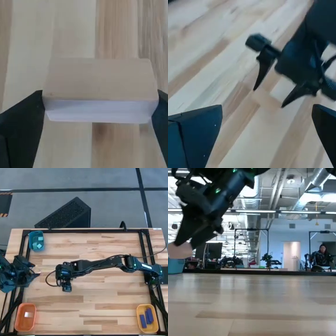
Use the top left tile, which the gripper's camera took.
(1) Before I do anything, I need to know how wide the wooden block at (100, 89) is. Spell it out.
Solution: thirty-nine millimetres
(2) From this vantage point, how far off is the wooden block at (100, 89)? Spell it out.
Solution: one hundred five millimetres
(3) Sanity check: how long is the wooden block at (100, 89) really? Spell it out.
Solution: sixty-two millimetres
